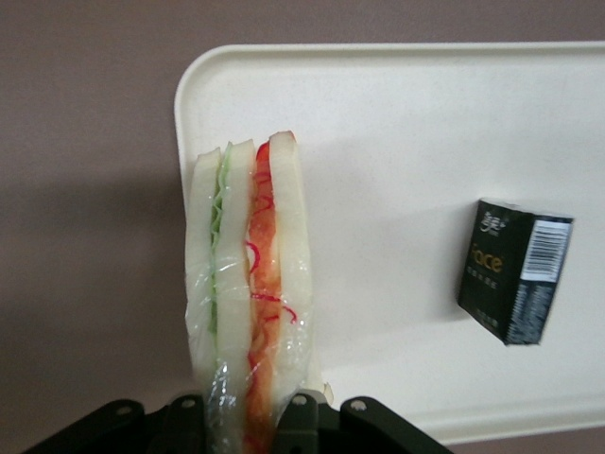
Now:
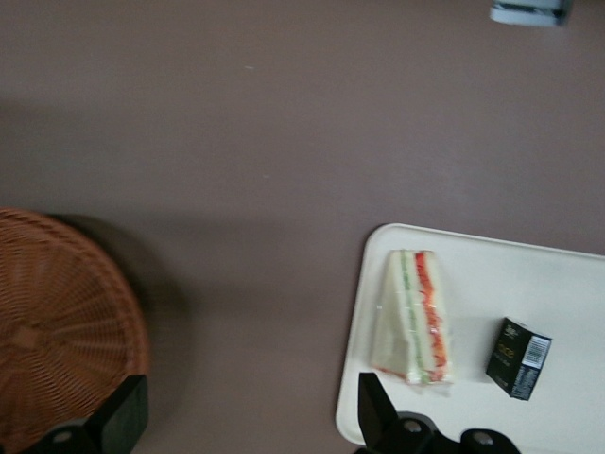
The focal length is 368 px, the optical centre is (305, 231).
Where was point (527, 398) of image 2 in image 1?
[538, 341]
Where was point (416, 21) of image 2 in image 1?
out of view
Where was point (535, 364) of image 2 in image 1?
[546, 275]
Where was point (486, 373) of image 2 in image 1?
[458, 303]
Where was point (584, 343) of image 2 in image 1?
out of view
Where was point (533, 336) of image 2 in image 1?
[537, 221]
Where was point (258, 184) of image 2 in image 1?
out of view
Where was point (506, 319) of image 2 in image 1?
[480, 203]
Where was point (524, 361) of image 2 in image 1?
[524, 274]
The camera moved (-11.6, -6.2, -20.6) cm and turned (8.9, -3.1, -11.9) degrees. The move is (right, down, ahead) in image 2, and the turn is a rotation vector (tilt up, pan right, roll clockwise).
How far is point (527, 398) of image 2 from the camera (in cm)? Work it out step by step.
In image 1: (538, 341)
Lens distortion: small
With the camera's turn undone = (538, 341) rotated by (-8.9, 3.1, 11.9) degrees = (548, 467)
Disparity in y = 467 − 398 = 69 px
Pixels from centre = 467 − 231 = 236 px
Depth = (focal length × move down − pixels from centre × move ahead) / disparity = (368 × (-6.2) − 236 × (-20.6)) / 69 = (-2281.6 − (-4861.6)) / 69 = 2580 / 69 = 37.4 cm
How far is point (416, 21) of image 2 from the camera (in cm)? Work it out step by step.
In image 1: out of view, so can't triangulate
Estimated depth ≈ 40.2 cm
